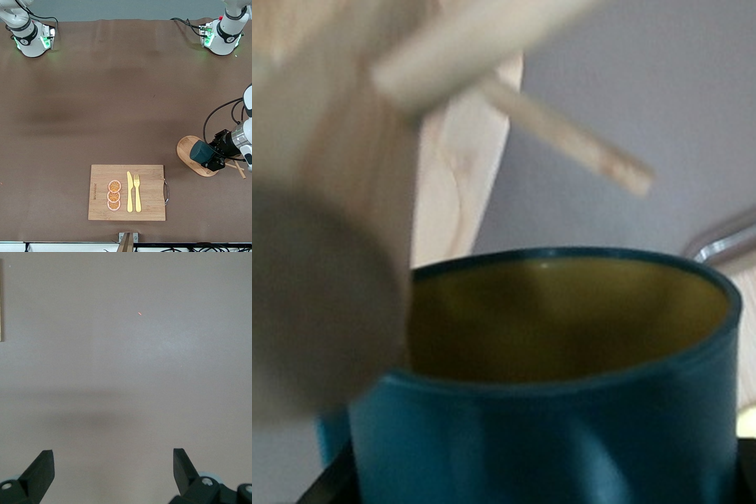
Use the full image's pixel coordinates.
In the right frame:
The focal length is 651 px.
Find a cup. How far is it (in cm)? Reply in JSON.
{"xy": [559, 462], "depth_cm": 9.9}
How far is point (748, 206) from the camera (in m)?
0.397
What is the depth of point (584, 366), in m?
0.164
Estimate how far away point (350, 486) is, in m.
0.129
